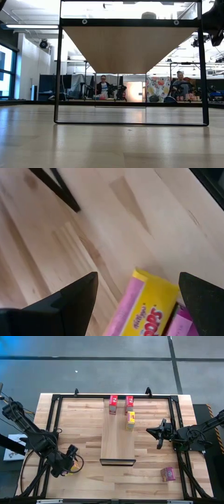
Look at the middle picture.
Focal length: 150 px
Q: alignment move for the yellow box at [145, 303]?
[A] 0.5 centimetres right and 2.2 centimetres up
[B] 0.5 centimetres right and 2.2 centimetres down
A: B
Q: Along the viewing direction, how far away is the yellow box at [145, 303]?
[A] 26.3 centimetres
[B] 7.9 centimetres
[C] 11.8 centimetres
[D] 17.6 centimetres
A: C
